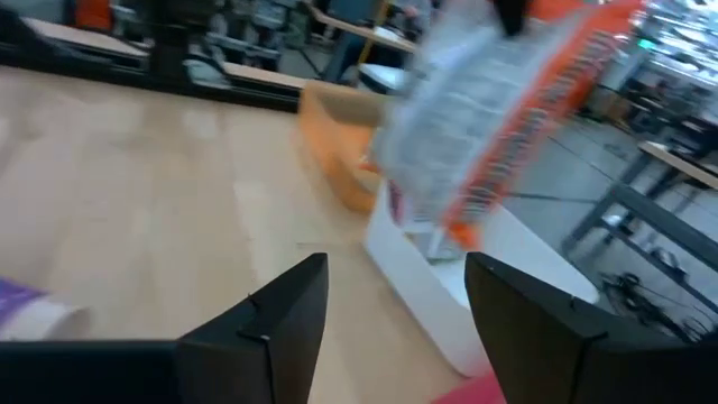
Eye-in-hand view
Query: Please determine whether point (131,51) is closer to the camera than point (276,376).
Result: nope
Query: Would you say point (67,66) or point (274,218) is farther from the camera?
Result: point (67,66)
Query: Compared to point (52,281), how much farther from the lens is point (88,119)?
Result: about 6.1in
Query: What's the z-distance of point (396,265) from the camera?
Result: about 13.7in
